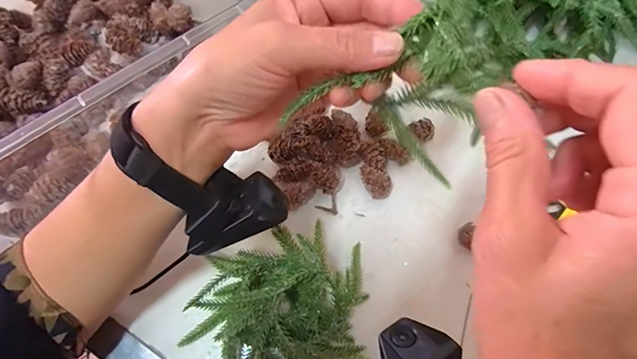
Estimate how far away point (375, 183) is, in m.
0.358
